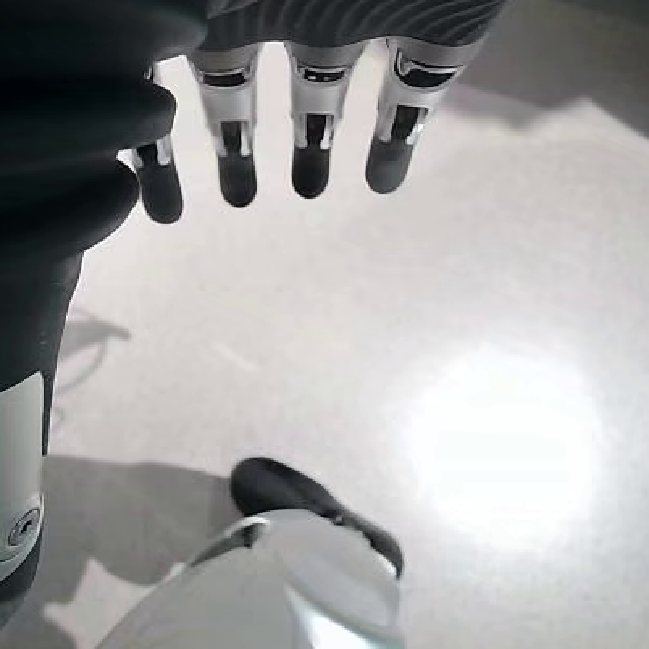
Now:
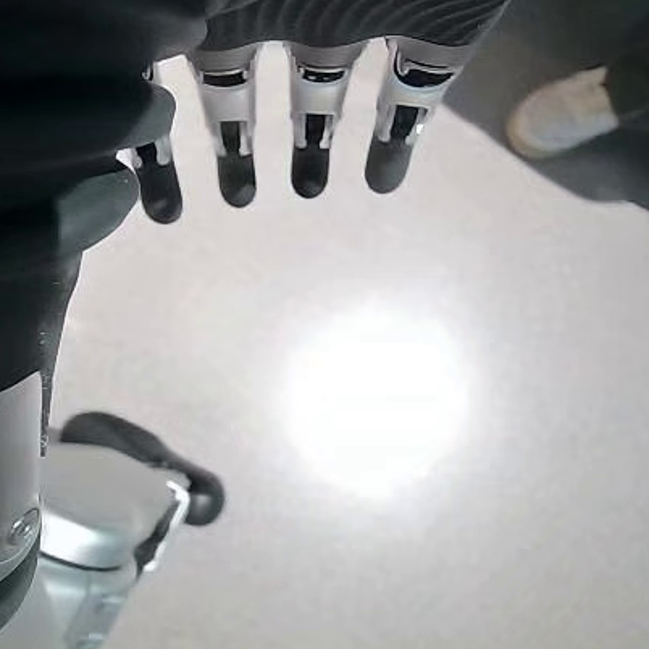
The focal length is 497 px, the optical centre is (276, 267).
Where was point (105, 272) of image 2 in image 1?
[265, 313]
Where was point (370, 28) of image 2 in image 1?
on the gripper
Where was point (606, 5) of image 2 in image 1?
out of view
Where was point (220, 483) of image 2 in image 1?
[395, 542]
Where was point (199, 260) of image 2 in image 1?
[357, 299]
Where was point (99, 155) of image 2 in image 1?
on the gripper
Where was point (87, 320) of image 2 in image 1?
[249, 362]
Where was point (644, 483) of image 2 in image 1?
out of view
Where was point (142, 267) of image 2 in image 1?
[300, 307]
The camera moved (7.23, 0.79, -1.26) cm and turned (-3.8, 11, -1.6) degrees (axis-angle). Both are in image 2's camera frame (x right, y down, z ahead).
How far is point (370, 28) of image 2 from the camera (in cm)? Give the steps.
In image 1: it moves with the camera, so can't triangulate
Estimated depth ~ 9.4 cm
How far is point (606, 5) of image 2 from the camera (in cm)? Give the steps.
In image 1: out of view, so can't triangulate
Estimated depth ~ 71.8 cm
